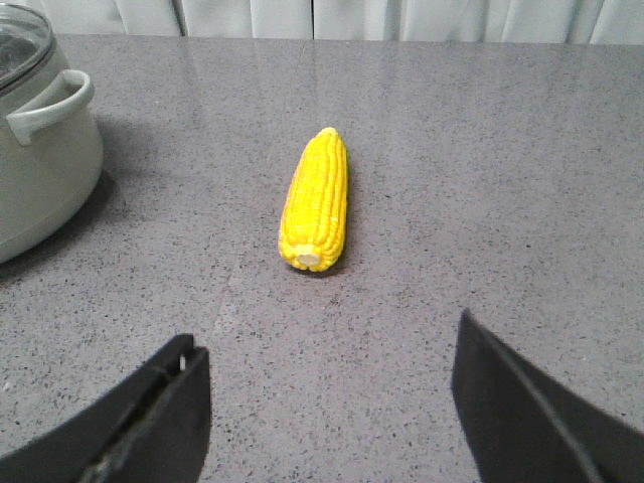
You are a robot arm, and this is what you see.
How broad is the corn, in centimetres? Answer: approximately 4.8 centimeters
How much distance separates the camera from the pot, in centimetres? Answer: approximately 37.3 centimeters
